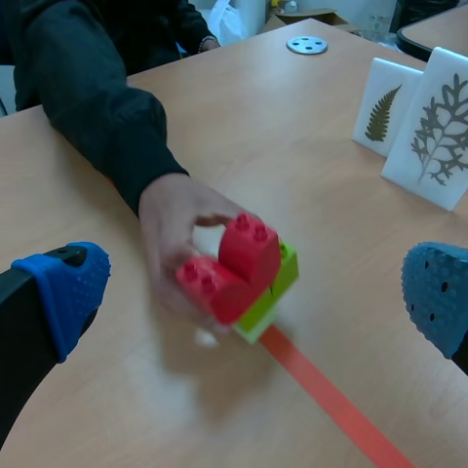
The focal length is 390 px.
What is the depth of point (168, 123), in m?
0.513
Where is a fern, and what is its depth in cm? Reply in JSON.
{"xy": [383, 113], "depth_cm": 45.3}
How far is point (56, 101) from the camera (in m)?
0.416
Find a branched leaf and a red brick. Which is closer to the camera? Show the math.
Branched leaf: at (448, 130), depth ≈ 37.3 cm
Red brick: at (236, 266), depth ≈ 23.6 cm
Compare the depths: 23.6 < 37.3
Closer: red brick
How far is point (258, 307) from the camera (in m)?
0.277
